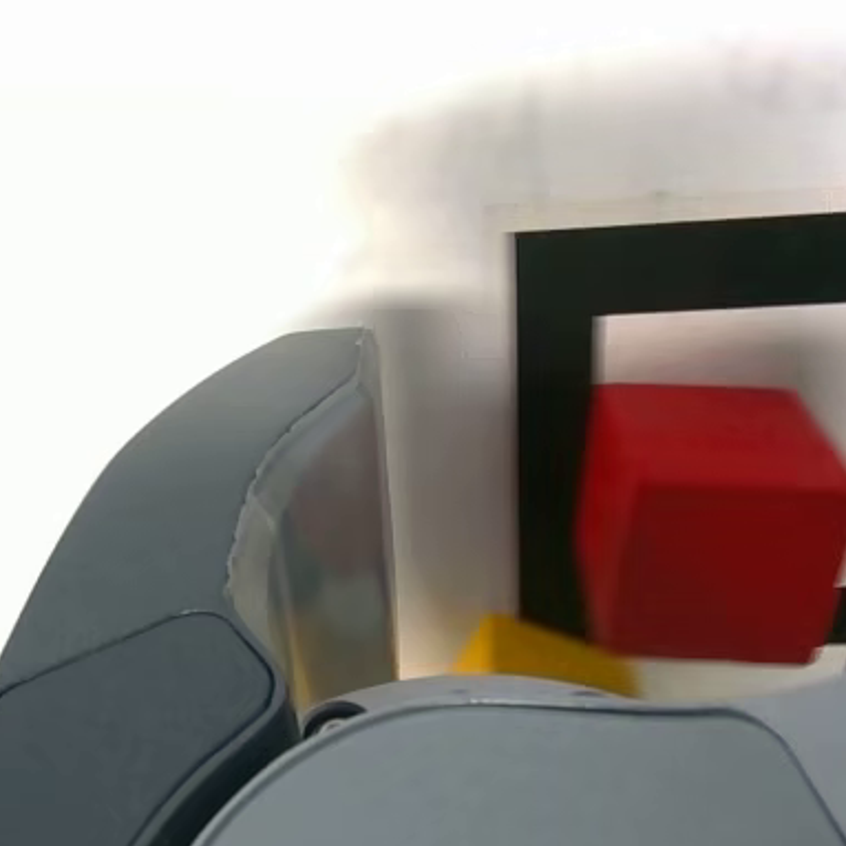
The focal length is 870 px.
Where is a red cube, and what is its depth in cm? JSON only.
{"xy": [718, 502], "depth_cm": 14.8}
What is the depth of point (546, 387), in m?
0.18
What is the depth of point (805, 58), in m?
0.15
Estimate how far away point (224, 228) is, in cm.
17.3
